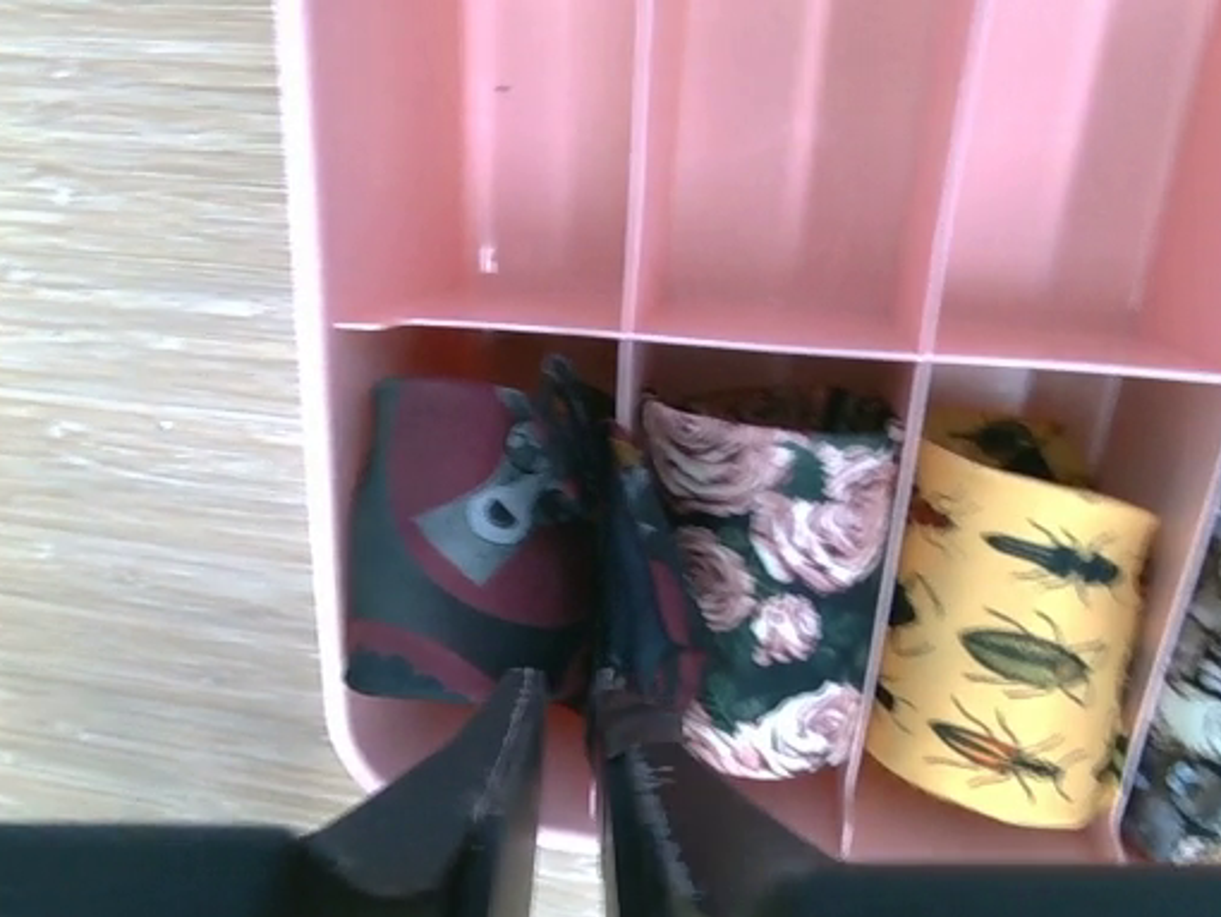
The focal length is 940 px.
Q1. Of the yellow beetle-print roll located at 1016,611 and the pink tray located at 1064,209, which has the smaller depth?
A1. yellow beetle-print roll

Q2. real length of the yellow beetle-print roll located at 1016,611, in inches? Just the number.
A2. 2.8

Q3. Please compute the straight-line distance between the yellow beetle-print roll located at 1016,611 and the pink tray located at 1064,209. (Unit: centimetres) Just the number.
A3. 10.8

